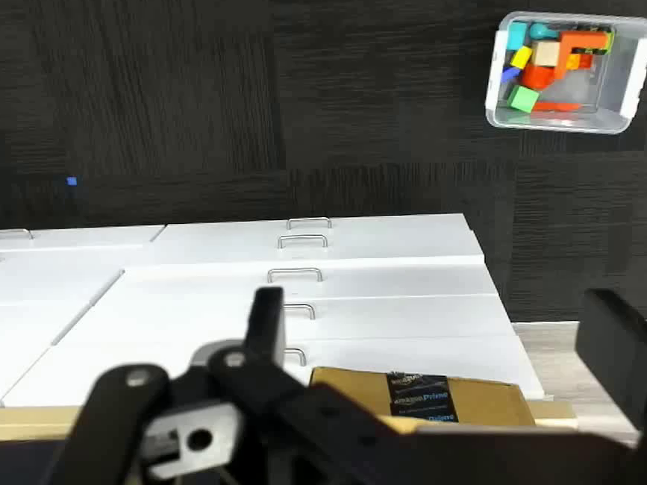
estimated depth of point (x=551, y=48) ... 1.29 m
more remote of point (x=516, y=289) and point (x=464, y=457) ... Point (x=516, y=289)
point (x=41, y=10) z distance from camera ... 1.39 m
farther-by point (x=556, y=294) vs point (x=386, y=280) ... 0.50 m
